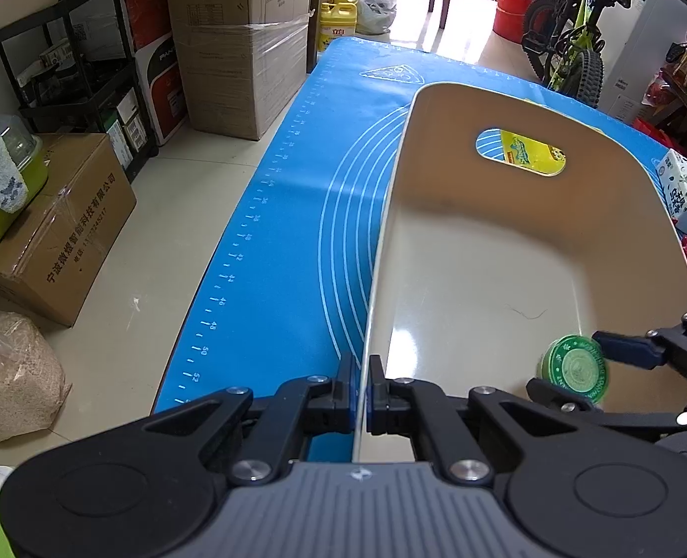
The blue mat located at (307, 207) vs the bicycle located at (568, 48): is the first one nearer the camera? yes
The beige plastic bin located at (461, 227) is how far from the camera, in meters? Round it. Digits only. 0.31
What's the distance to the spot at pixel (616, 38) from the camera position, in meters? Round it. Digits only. 0.94
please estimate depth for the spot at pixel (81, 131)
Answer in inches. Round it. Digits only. 28
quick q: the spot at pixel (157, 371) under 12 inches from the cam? no
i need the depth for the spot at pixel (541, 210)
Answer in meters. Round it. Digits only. 0.29
